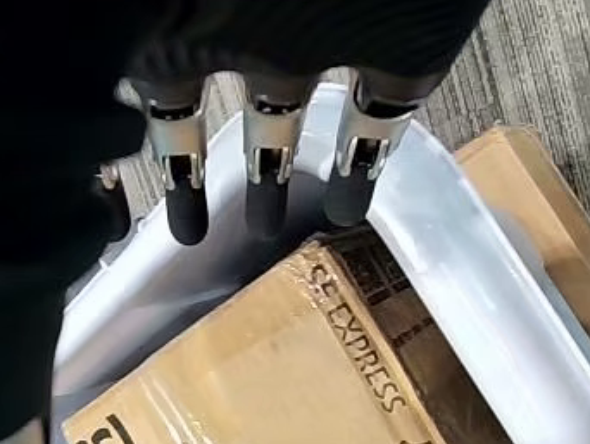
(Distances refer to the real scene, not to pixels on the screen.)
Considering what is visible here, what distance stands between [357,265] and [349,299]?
0.067 ft

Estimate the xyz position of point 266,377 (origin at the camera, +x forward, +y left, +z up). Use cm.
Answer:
(26.9, 1.4, -7.9)

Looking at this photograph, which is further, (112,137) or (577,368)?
(577,368)

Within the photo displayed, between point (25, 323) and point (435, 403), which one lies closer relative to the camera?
point (25, 323)

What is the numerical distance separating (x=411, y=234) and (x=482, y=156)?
30.8 centimetres

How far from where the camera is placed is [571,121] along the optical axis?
59.4 centimetres

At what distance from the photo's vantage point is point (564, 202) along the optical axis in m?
0.480

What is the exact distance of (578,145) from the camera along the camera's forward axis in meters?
0.594

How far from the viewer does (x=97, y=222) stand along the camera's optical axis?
6.2cm

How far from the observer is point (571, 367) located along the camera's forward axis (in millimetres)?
171

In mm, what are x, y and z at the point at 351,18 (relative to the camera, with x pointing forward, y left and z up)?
(76, -7, 25)

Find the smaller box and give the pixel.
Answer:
(252,443)

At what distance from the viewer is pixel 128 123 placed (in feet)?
0.210

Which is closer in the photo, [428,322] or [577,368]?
[577,368]

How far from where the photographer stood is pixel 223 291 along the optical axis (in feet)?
0.991

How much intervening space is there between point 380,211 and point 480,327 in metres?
0.046

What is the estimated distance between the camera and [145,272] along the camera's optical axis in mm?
245

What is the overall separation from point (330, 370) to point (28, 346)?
0.680 ft
